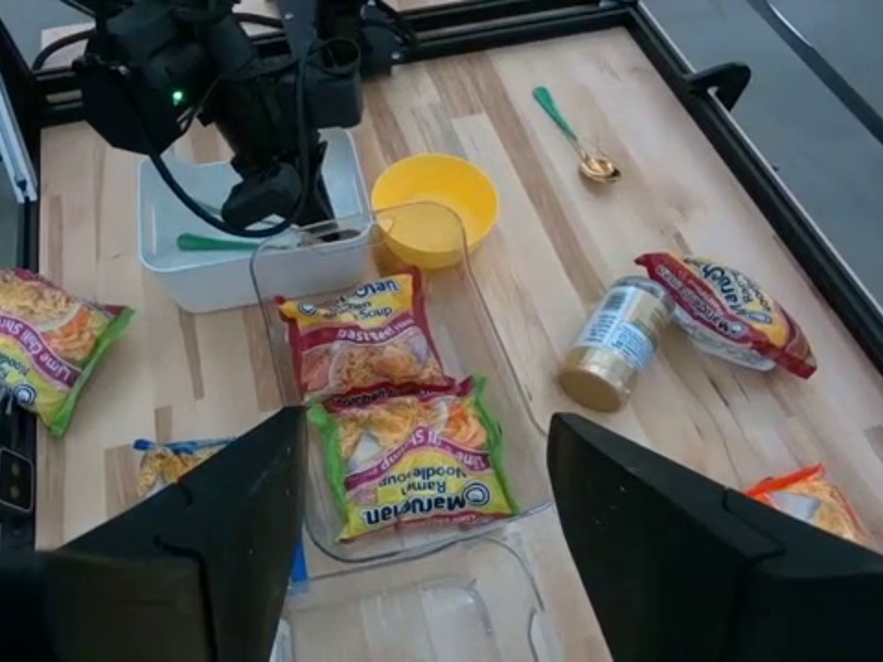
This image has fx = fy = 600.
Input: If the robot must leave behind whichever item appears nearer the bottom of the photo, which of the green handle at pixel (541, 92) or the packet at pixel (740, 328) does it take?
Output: The green handle.
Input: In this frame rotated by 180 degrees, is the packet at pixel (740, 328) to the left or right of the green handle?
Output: Left.
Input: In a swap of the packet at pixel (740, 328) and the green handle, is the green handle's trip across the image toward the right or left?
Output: Right.
